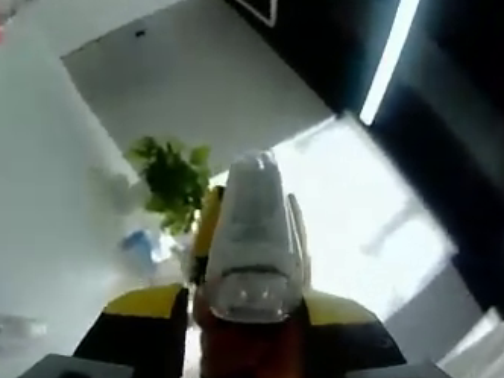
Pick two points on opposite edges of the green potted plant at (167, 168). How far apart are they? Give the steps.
Actual span ≈ 27.9 cm
Edges: (158, 213), (174, 140)
Span in pixels = sqrt((174 - 158)^2 + (213 - 140)^2) = 75 px
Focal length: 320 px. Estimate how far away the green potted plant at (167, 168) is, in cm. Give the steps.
Distance = focal length * actual span / span in pixels = 320 * 27.9 / 75 = 119.0 cm
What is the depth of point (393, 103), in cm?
252.5
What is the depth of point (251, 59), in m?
3.281
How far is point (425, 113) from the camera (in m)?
2.268
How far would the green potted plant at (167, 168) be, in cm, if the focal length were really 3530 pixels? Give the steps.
Distance = focal length * actual span / span in pixels = 3530 * 27.9 / 75 = 1313.2 cm
